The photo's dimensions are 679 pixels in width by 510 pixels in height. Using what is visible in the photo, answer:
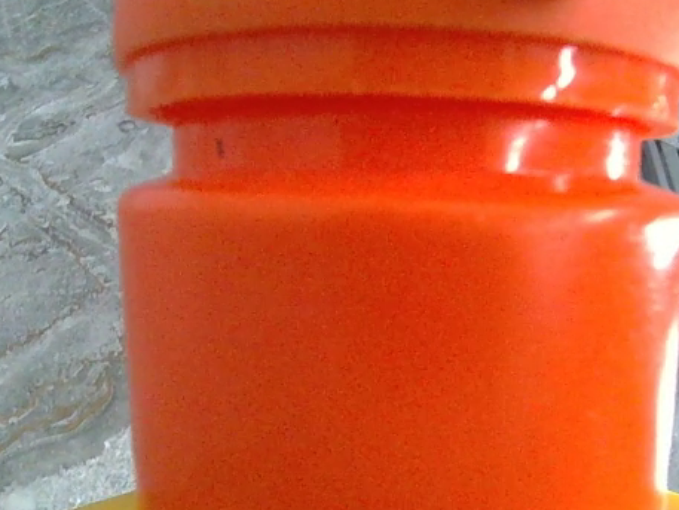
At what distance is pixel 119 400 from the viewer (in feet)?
0.948

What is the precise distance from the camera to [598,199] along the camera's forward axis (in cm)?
4.8

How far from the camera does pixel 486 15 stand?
4.5cm

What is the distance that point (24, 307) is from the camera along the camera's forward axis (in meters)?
0.308

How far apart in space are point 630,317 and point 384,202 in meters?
0.023

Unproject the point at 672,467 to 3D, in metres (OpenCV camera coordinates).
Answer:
(0.213, 0.136, 0.350)

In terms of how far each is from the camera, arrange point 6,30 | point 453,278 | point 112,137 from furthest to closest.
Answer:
point 6,30 → point 112,137 → point 453,278

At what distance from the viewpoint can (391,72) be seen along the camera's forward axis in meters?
0.046

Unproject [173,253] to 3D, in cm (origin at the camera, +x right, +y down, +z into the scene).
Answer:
(-1.4, 0.0, 5.0)

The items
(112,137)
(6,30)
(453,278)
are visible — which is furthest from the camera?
(6,30)

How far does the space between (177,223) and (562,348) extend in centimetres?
3.3

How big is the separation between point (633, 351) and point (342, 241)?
2.6cm

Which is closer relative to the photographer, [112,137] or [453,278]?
[453,278]

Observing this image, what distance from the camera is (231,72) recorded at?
0.050 metres

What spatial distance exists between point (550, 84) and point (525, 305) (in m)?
0.018

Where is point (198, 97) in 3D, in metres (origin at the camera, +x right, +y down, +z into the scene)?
(-0.012, -0.013, 0.052)

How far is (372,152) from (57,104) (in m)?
0.424

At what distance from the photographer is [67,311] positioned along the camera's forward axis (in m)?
0.313

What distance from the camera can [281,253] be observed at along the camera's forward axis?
0.151ft

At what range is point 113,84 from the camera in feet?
1.462

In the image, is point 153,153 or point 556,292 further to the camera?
point 153,153

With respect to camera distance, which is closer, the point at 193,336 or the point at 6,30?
the point at 193,336

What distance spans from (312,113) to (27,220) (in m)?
0.343
